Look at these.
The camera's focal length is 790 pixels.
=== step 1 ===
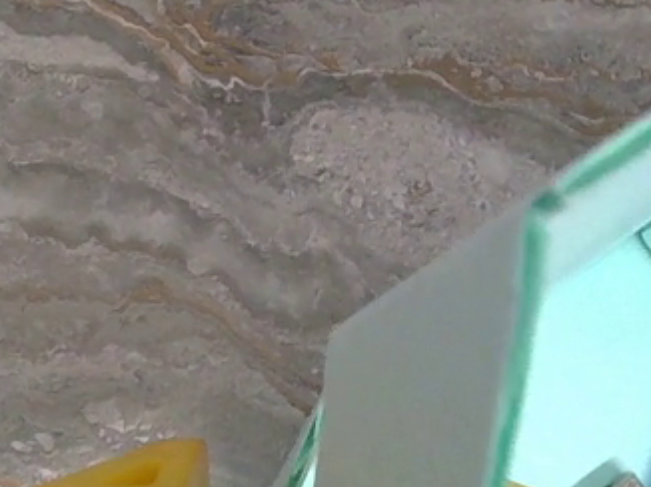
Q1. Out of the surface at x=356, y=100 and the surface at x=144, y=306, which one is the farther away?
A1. The surface at x=356, y=100.

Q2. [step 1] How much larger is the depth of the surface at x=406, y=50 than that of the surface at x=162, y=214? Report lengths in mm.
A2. Approx. 36mm.

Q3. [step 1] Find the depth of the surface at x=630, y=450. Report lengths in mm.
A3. Approx. 229mm.

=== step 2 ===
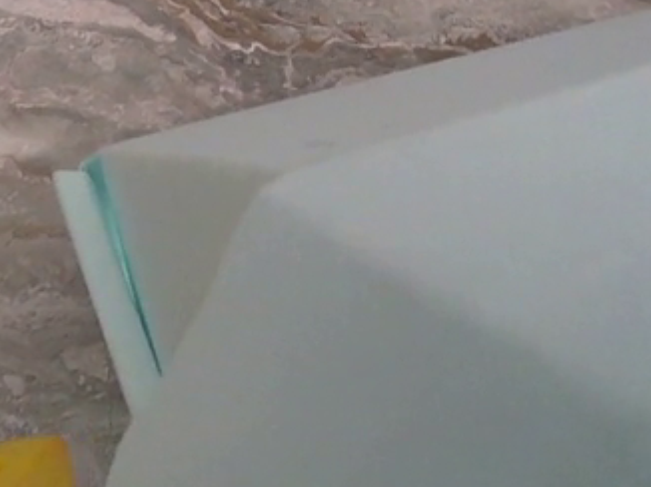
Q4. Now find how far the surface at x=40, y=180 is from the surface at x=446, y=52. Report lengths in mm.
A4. Approx. 124mm.

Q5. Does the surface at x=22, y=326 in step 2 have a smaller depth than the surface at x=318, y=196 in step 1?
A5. Yes.

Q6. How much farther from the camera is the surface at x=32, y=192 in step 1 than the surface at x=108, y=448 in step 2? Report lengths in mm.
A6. 49mm.

